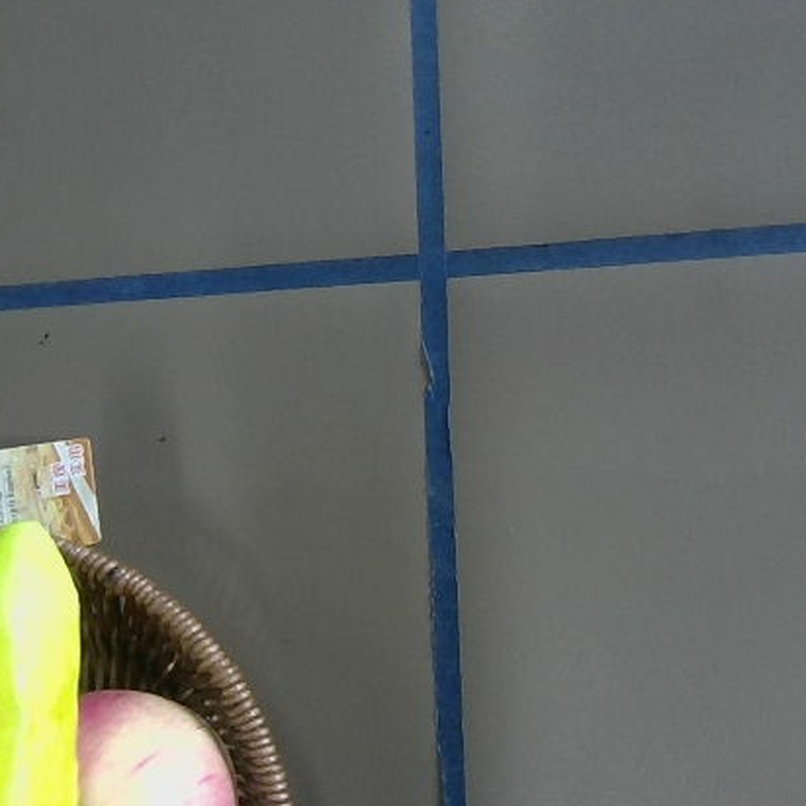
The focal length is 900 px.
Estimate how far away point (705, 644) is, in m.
0.32
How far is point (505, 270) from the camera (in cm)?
33.2
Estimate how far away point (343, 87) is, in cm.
34.4
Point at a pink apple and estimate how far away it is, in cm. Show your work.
Position in the image: (159, 805)
Edges: (81, 786), (233, 786)
Apparent size = 233 - 81 = 152 px
Physical size: about 4.8 cm
Depth = focal length * physical size / apparent size = 900 * 4.8 / 152 = 28.4 cm
